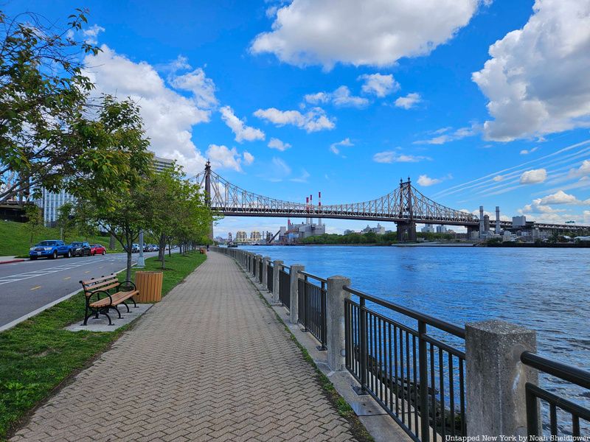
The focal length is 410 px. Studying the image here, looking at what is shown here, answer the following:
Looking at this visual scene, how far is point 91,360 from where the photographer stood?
5801mm

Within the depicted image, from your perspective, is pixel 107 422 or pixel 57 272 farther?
pixel 57 272

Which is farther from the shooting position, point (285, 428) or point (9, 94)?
point (9, 94)

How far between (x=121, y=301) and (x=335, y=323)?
542 cm

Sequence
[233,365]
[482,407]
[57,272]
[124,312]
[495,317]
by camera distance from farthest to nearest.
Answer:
1. [57,272]
2. [495,317]
3. [124,312]
4. [233,365]
5. [482,407]

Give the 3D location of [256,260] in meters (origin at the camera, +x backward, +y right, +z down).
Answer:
(-18.61, -1.75, 1.79)

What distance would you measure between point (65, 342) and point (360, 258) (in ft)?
177

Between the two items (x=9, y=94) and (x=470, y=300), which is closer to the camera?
(x=9, y=94)

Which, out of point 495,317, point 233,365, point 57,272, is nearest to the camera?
point 233,365

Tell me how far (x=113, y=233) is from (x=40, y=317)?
15.9ft

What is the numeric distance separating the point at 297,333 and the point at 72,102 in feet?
16.7

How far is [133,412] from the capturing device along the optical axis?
407 centimetres

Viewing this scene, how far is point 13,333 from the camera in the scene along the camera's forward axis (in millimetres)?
7020

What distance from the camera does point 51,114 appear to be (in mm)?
4988

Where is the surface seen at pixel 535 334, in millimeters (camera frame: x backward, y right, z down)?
(-2119, 1237, 584)

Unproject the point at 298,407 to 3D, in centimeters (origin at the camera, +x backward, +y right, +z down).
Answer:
(-415, 3, 189)

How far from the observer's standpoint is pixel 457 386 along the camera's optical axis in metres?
7.43

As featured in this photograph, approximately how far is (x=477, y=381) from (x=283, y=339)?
5.15 m

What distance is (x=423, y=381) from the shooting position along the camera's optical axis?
10.1 feet

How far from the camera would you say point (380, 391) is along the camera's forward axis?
4.08m

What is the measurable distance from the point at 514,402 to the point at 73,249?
1638 inches

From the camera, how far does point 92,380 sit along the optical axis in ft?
16.4

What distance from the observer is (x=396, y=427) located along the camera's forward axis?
3.69m
